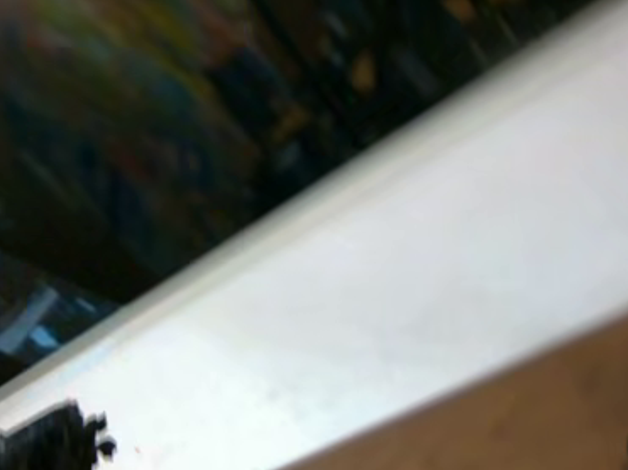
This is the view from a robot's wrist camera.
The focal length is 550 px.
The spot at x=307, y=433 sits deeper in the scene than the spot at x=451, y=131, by 9.7 inches.
